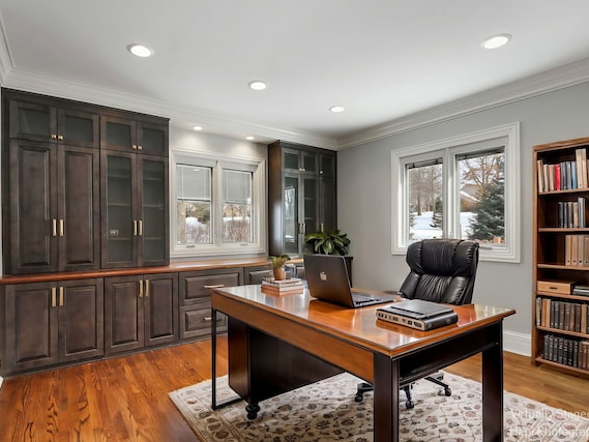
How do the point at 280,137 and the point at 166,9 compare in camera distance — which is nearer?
the point at 166,9

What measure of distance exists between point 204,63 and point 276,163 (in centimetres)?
208

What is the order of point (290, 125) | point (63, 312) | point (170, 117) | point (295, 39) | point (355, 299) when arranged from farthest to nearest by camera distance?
point (290, 125) > point (170, 117) > point (63, 312) > point (295, 39) > point (355, 299)

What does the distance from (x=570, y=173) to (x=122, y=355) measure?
4264 mm

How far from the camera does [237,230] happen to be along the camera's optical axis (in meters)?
4.86

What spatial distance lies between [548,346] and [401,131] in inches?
108

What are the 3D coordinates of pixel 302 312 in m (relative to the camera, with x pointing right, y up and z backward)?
(0.04, -0.45, -1.78)

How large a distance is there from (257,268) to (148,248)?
1.25 meters

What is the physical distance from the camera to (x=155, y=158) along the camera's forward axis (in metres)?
3.82

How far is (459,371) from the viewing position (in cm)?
311

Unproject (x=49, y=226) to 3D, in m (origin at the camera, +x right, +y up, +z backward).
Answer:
(-2.21, -0.05, -3.18)

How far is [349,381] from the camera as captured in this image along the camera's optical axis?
2.83m

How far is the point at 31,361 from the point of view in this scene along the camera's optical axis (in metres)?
2.95

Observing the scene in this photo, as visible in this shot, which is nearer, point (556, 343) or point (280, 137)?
point (556, 343)

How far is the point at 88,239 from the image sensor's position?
339 centimetres

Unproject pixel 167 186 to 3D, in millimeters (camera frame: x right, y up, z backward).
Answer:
(-1397, 374, -3920)

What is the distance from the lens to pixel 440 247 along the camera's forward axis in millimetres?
2664

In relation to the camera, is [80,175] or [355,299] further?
[80,175]

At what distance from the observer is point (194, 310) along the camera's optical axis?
3.87 metres

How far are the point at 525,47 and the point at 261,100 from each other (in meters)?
2.33

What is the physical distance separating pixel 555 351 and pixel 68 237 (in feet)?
14.3

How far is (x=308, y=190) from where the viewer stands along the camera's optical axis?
5.20 metres

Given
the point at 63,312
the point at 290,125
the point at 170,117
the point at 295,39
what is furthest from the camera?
the point at 290,125
